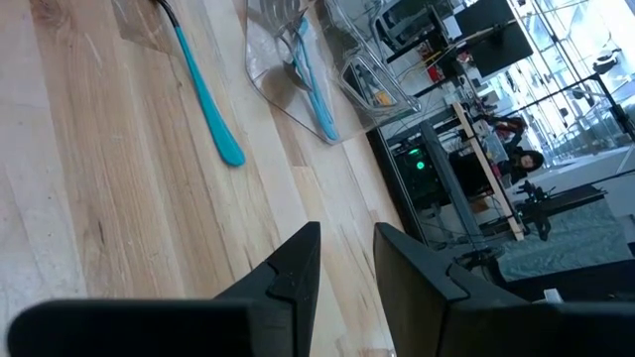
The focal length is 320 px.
- side offset from the fingertips to the teal handle at pixel (228, 147): left 77 millimetres
- forward distance from the jaw tips along the tool axis to the teal handle at pixel (228, 147): 136 millimetres
